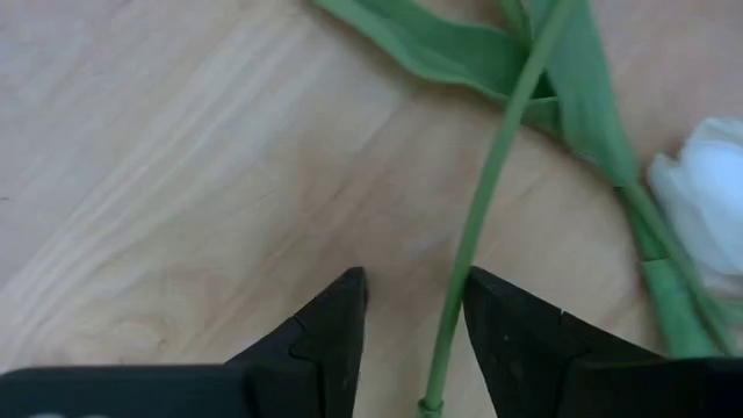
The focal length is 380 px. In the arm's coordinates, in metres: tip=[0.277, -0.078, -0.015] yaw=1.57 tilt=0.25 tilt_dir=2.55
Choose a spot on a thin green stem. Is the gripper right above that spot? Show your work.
Thin green stem: at (470, 245)
Spot straight below the gripper: (409, 278)
Gap right in the image: about 0.015 m
Gap up in the image: about 0.011 m
Image right, in the arm's axes = (cos(yaw), sin(yaw)) = (cos(1.57), sin(1.57)) = (0.001, 1.000)
Image up, in the arm's axes = (-sin(yaw), cos(yaw)) = (-1.000, 0.001)
Move = gap right * image right + gap up * image up = 0.015 * (0.001, 1.000) + 0.011 * (-1.000, 0.001) = (-0.011, 0.015) m
New position = tip + move = (0.277, -0.078) + (-0.011, 0.015) = (0.266, -0.063) m
Distance to move = sqrt((-0.011)^2 + 0.015^2) = 0.019 m
Lined up (within 0.02 m)? 0.019 < 0.02, so yes
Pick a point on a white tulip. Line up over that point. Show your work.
White tulip: at (711, 197)
Spot straight below the gripper: (409, 278)
Gap right in the image: about 0.073 m
Gap up in the image: about 0.024 m
Image right, in the arm's axes = (cos(yaw), sin(yaw)) = (cos(1.57), sin(1.57)) = (0.001, 1.000)
Image up, in the arm's axes = (-sin(yaw), cos(yaw)) = (-1.000, 0.001)
Move = gap right * image right + gap up * image up = 0.073 * (0.001, 1.000) + 0.024 * (-1.000, 0.001) = (-0.024, 0.073) m
New position = tip + move = (0.277, -0.078) + (-0.024, 0.073) = (0.253, -0.005) m
Distance to move = sqrt((-0.024)^2 + 0.073^2) = 0.077 m
Lined up to begin with (within 0.02 m)? 0.077 >= 0.02, so no
